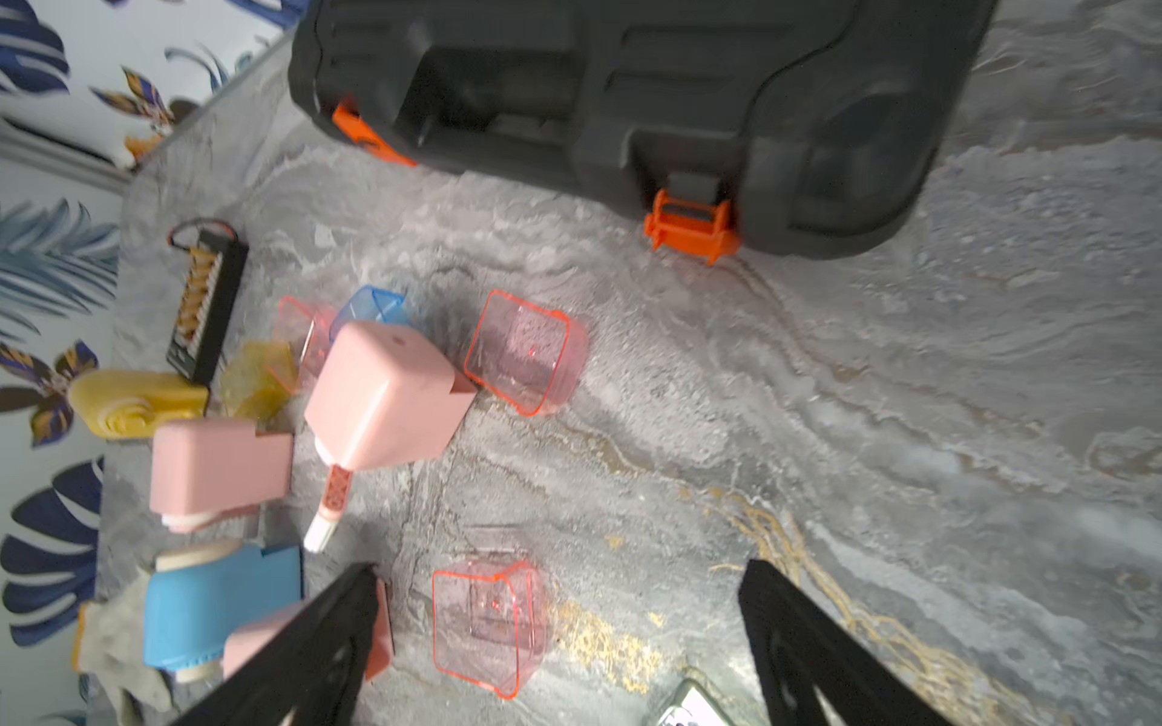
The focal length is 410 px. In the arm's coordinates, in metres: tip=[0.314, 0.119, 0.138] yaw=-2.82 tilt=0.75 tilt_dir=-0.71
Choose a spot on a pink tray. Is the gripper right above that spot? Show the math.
Pink tray: pixel (489, 629)
Where the gripper would land: (673, 499)
Offset right in the image ≈ -0.117 m
Offset up in the image ≈ -0.081 m
Image right, in the arm's axes = (cos(yaw), sin(yaw)) = (cos(-2.82), sin(-2.82)) = (-0.949, -0.316)
Image up, in the arm's axes = (-sin(yaw), cos(yaw)) = (0.316, -0.949)
Move = offset right × image right + offset up × image up = -0.117 × (-0.949, -0.316) + (-0.081) × (0.316, -0.949) = (0.085, 0.114) m
New position = tip + move = (0.314, 0.119) + (0.085, 0.114) = (0.399, 0.233) m
Length of the move = √(0.085² + 0.114²) = 0.142 m
Lined up (within 0.02 m)? 0.142 ≥ 0.02, so no
